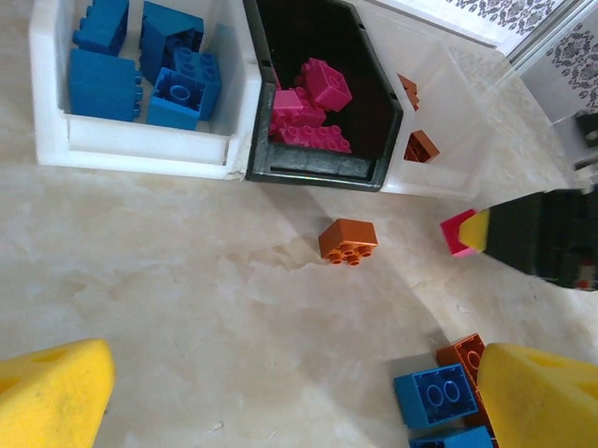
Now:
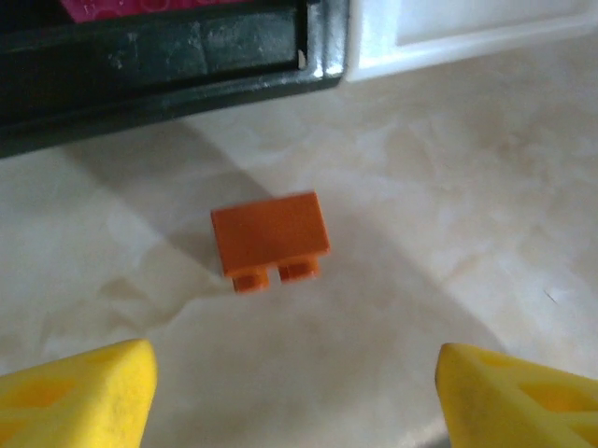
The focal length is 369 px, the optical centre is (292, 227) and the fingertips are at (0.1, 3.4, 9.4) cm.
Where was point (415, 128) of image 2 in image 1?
[400, 221]
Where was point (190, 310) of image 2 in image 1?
[308, 266]
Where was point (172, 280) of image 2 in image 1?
[301, 252]
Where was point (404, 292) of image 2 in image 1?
[395, 287]
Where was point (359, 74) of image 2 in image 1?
[385, 189]
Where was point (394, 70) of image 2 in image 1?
[397, 192]
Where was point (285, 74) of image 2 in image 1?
[362, 181]
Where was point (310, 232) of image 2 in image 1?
[371, 236]
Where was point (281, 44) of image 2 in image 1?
[363, 171]
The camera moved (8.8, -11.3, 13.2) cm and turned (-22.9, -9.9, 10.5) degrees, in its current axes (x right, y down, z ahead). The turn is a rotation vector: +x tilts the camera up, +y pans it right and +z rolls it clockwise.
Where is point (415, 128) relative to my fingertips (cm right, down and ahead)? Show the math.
Same point in image 1: (400, 221)
Lens distortion: small
With the camera's turn undone = (400, 221) rotated by (22.9, 9.9, -10.5) degrees = (472, 27)
Disparity in y = 27 - 128 = -101 px
Pixels from centre = 27 - 227 = -200 px
Depth = (focal length * move down - pixels from centre * move ahead) / disparity = (369 * (-11.3) - (-200) * 13.2) / (-101) = (-4169.7 - (-2640)) / (-101) = -1529.7 / (-101) = 15.1 cm
Right of the camera = (x - centre x) * depth / focal length = (415 - 292) * 15.1 / 369 = 5.0 cm
Down from the camera = (y - centre y) * depth / focal length = (128 - 227) * 15.1 / 369 = -4.1 cm
From the fingertips = (right, down, depth) - fingertips = (5.0, -4.1, 15.1) - (0.1, 3.4, 9.4) = (4.9, -7.5, 5.7) cm
Is that point where the fingertips would close? no
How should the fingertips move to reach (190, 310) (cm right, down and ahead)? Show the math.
Same point in image 1: (308, 266)
Lens distortion: small
With the camera's turn undone = (308, 266) rotated by (22.9, 9.9, -10.5) degrees = (369, 105)
Disparity in y = 105 - 310 = -205 px
Pixels from centre = 105 - 227 = -122 px
Depth = (focal length * move down - pixels from centre * move ahead) / disparity = (369 * (-11.3) - (-122) * 13.2) / (-205) = (-4169.7 - (-1610.4)) / (-205) = -2559.3 / (-205) = 12.5 cm
Right of the camera = (x - centre x) * depth / focal length = (190 - 292) * 12.5 / 369 = -3.5 cm
Down from the camera = (y - centre y) * depth / focal length = (310 - 227) * 12.5 / 369 = 2.8 cm
From the fingertips = (right, down, depth) - fingertips = (-3.5, 2.8, 12.5) - (0.1, 3.4, 9.4) = (-3.6, -0.6, 3.1) cm
Is that point where the fingertips would close? no
